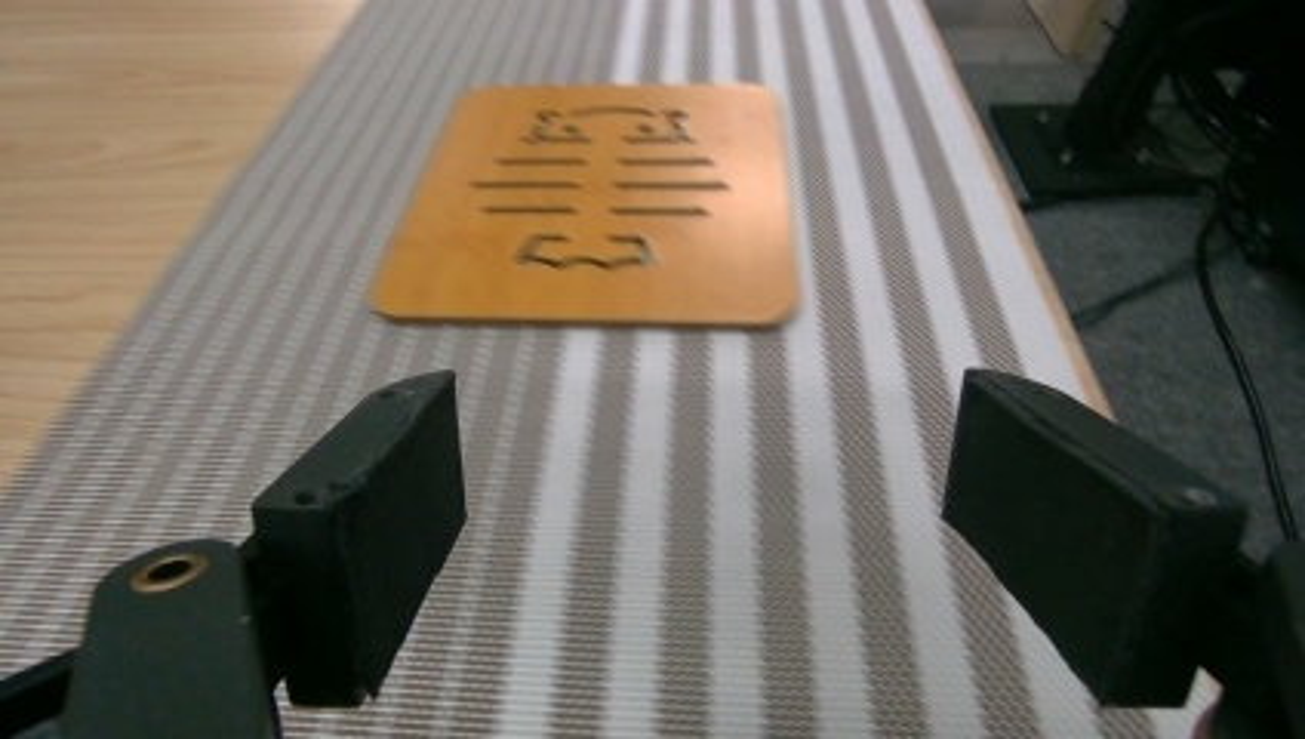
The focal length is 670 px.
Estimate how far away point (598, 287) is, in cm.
21.8
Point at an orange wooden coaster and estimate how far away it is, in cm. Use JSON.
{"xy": [595, 204], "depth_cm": 24.4}
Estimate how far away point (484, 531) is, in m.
0.17
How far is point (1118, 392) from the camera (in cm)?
97.5
